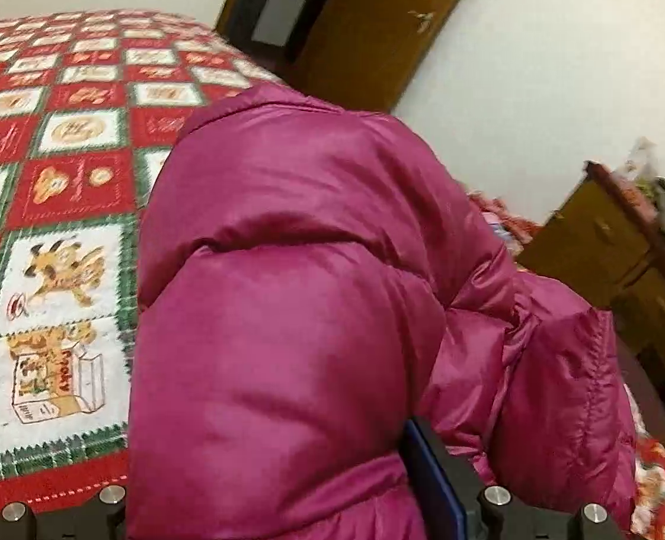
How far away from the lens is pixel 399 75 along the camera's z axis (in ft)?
7.077

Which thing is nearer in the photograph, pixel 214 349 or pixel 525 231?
pixel 214 349

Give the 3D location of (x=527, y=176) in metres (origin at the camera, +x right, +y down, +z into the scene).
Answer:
(1.027, -0.523, 1.714)

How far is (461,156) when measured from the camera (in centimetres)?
200.3

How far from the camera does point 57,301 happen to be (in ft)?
0.461

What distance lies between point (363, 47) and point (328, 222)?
2792mm

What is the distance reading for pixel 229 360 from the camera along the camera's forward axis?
0.070 m

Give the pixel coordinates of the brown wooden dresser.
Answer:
(613, 267)

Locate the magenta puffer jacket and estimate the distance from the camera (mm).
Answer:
[299, 332], 76 mm

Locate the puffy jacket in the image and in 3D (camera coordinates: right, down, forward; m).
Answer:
[299, 302], at (-0.007, 0.007, 0.079)

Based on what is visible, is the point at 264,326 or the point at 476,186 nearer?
the point at 264,326

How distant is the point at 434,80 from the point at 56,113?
7.431 feet

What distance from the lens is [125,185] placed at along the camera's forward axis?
218mm

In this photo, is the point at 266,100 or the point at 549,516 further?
the point at 266,100

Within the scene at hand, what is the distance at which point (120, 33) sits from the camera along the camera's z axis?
1.563ft

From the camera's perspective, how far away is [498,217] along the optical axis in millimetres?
1638

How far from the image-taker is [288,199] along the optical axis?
90 mm

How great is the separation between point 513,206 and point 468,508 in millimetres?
2012

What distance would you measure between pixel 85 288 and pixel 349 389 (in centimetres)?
14.8

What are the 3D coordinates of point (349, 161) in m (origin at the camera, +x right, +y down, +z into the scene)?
(0.005, -0.031, 0.102)
